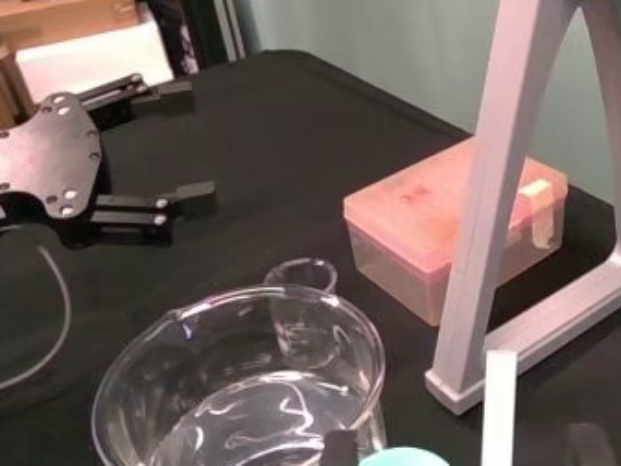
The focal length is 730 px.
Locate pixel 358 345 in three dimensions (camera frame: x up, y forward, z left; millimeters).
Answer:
(-41, 265, -18)

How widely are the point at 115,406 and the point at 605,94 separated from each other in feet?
0.84

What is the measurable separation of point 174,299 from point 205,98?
12.25 inches

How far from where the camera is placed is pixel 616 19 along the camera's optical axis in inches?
11.78

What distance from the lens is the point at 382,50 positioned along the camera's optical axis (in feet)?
3.91

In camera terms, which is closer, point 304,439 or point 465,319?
point 304,439

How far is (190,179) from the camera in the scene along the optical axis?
60.7 cm

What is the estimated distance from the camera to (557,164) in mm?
914

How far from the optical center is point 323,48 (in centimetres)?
138.3

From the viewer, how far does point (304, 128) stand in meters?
0.65

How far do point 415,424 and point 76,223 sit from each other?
0.19 meters

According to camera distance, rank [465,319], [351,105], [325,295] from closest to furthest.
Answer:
[325,295]
[465,319]
[351,105]

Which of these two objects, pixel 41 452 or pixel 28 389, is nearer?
pixel 41 452

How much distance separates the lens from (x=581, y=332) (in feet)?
1.28

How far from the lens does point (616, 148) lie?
1.175 ft

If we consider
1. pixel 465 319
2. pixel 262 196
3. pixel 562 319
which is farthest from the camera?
pixel 262 196

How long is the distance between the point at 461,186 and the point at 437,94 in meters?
0.69

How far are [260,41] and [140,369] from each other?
57.80 inches

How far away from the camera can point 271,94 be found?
28.48 inches

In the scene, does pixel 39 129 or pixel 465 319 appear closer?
pixel 465 319

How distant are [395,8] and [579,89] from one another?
0.38 metres

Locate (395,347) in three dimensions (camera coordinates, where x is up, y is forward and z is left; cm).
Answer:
(-6.4, 41.0, -4.8)

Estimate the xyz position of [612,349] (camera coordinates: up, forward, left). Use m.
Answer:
(-0.064, 0.378, -0.164)
